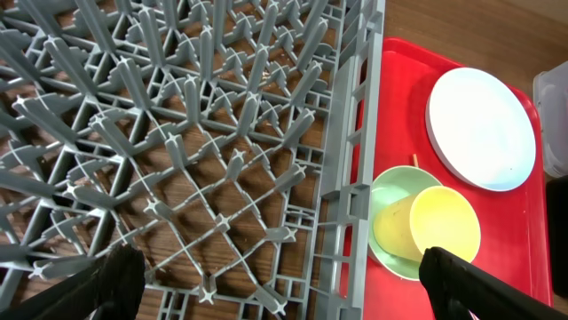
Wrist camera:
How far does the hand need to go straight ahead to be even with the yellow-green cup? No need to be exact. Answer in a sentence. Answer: The fingertips would draw level with the yellow-green cup after a forward move of 14 centimetres.
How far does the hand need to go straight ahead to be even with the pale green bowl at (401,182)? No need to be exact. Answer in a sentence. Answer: Along where the gripper points, the separation between its tips and the pale green bowl is 22 centimetres.
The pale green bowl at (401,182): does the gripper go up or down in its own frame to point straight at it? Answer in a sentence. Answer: In the end effector's frame, pointing straight at the pale green bowl at (401,182) requires the gripper to move down.
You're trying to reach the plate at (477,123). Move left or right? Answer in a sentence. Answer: Measured against the claw, the plate at (477,123) lies right.
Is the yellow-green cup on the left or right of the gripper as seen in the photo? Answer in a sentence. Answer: To grasp the yellow-green cup, the jaws have to slide right.
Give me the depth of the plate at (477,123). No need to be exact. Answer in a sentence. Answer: Looking through the camera, the plate at (477,123) is about 42 centimetres away.
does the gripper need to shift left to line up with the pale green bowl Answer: No.
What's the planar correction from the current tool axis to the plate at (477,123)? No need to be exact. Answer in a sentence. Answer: Aligning the claw with the plate at (477,123) in the gripper's frame takes 29 centimetres right and 6 centimetres down.
